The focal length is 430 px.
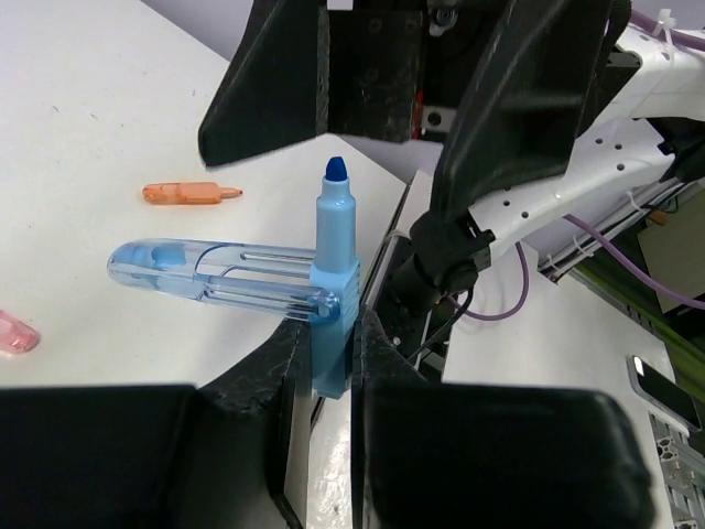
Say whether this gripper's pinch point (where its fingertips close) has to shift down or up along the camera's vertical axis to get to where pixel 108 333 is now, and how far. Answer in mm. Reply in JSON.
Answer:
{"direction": "down", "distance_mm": 38}

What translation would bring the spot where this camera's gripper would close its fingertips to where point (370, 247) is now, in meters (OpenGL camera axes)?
(0.031, 0.045, -0.441)

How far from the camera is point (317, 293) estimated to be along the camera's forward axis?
0.119 meters

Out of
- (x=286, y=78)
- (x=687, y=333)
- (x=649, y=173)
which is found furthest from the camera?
(x=687, y=333)

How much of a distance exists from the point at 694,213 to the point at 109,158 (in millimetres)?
4045

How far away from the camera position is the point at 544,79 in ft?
0.415

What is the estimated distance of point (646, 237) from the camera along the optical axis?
361.0cm

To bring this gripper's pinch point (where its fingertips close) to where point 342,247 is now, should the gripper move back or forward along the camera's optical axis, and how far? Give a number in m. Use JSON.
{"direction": "back", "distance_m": 0.033}

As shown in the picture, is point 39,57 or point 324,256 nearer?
point 324,256

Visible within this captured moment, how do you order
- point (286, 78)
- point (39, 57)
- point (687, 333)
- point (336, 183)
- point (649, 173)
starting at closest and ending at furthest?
point (336, 183) < point (286, 78) < point (649, 173) < point (39, 57) < point (687, 333)

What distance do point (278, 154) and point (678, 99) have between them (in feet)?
1.489

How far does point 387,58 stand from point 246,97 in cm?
6.6

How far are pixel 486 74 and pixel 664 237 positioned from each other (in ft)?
13.619

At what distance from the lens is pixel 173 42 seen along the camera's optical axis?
644 millimetres

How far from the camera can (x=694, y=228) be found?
10.572 feet

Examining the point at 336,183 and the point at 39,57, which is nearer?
the point at 336,183

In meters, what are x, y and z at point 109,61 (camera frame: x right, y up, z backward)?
(-0.315, 0.269, -0.555)

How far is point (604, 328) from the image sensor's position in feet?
2.529

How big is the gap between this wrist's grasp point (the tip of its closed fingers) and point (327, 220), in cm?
4.6

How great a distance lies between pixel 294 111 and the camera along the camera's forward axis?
16.3 cm

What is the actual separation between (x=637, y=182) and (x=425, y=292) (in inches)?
9.41

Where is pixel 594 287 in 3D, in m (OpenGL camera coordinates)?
(0.474, -0.036, -0.842)

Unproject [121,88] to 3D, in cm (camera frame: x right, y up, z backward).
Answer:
(-28.9, 22.5, -53.7)

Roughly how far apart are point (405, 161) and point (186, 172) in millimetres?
385

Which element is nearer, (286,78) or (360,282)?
(286,78)

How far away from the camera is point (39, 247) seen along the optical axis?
0.376 metres

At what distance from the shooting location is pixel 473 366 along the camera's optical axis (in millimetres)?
555
